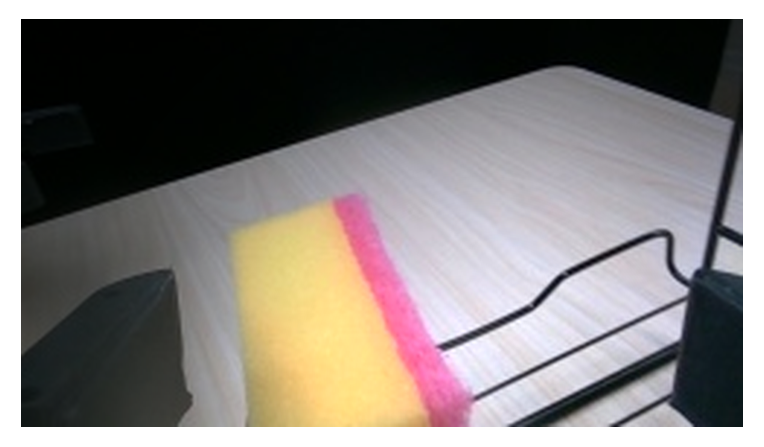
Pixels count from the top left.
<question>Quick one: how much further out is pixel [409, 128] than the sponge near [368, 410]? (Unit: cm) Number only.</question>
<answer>44.7</answer>
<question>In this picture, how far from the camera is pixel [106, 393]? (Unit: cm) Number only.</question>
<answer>7.2</answer>
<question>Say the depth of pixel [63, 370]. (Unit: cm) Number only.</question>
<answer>6.8</answer>
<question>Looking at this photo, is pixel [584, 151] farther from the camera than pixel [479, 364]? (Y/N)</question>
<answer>Y</answer>
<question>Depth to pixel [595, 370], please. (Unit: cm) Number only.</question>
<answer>27.5</answer>
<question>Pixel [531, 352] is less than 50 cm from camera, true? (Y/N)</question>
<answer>Y</answer>
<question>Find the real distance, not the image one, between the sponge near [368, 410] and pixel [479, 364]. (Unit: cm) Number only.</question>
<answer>21.1</answer>
